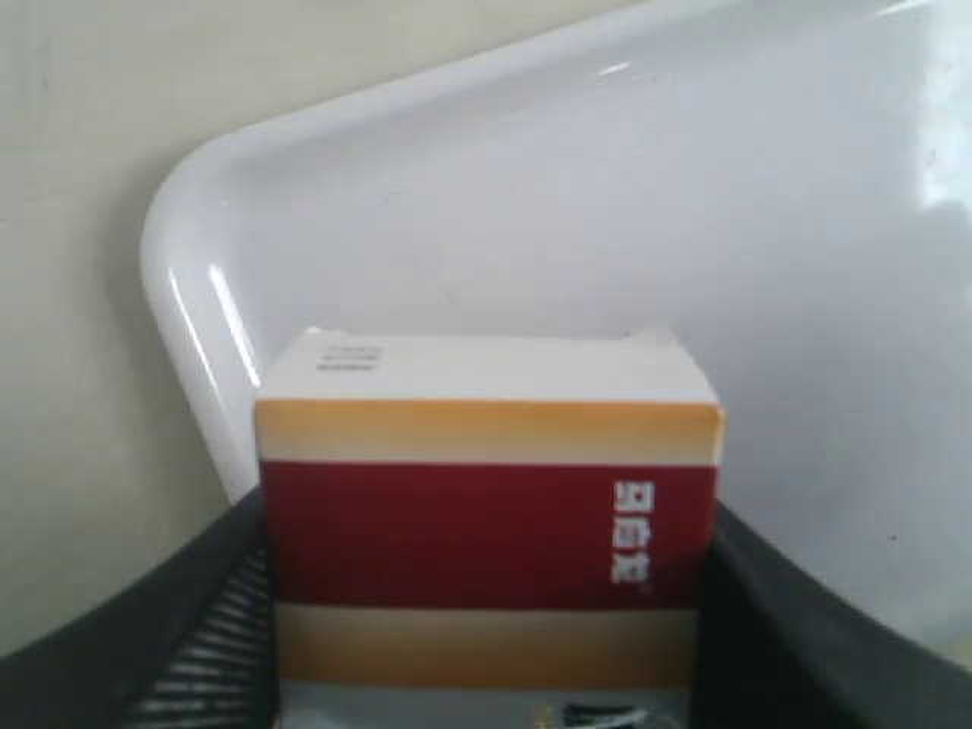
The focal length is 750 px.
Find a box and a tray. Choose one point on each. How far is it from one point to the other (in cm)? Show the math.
Box: at (491, 508), depth ≈ 9.0 cm
Tray: at (740, 173), depth ≈ 20.1 cm
Difference in the image plane ≈ 9.3 cm
Depth difference = 20.1 - 9.0 = 11.1 cm
Straight-line distance = sqrt(difference in the image plane^2 + depth difference^2) = sqrt(9.3^2 + 11.1^2) = 14.5 cm
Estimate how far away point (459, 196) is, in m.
0.19
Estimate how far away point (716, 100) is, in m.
0.20
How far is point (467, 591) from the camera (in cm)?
9.3
